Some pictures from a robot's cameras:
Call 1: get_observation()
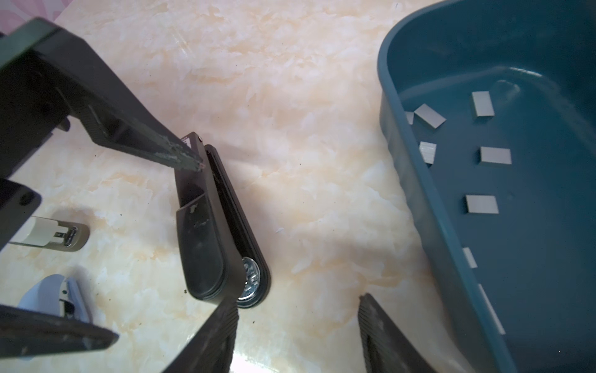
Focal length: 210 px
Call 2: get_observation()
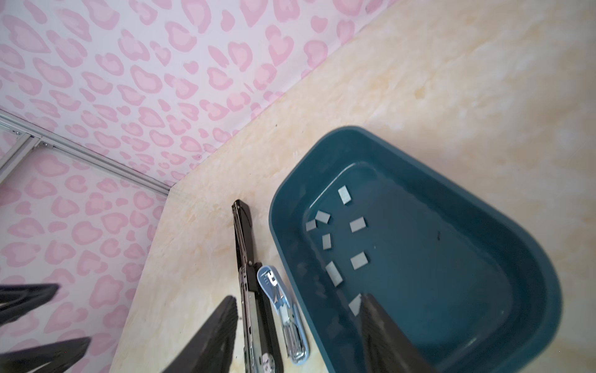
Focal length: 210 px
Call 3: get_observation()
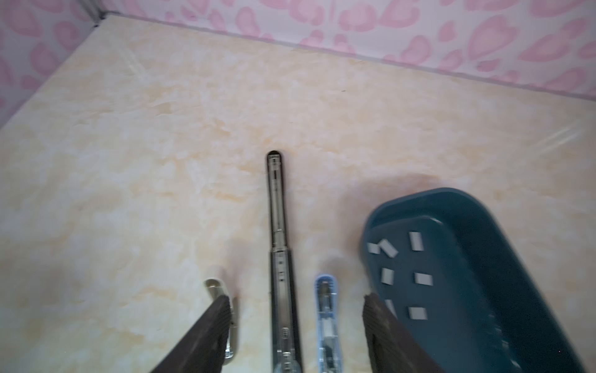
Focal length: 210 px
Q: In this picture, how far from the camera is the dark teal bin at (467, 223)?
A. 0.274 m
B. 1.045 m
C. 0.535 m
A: A
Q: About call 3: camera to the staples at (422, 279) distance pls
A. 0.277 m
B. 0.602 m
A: A
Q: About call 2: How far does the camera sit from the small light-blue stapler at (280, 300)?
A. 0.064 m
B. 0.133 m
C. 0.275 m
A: C
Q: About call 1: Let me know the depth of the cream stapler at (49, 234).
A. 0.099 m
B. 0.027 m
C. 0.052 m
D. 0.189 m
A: D
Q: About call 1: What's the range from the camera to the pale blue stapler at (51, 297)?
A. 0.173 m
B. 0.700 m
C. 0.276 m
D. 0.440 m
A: A
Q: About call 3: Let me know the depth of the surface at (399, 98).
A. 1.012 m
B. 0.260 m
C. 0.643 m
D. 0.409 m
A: D
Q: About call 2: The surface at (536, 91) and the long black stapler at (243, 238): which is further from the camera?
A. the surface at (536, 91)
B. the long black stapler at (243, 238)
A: B
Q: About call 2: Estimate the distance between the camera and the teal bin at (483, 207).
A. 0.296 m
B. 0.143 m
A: B
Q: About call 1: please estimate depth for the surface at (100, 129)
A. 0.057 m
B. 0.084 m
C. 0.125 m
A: C
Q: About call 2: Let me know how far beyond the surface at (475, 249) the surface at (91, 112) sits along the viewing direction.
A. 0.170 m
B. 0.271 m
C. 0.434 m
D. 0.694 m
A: C
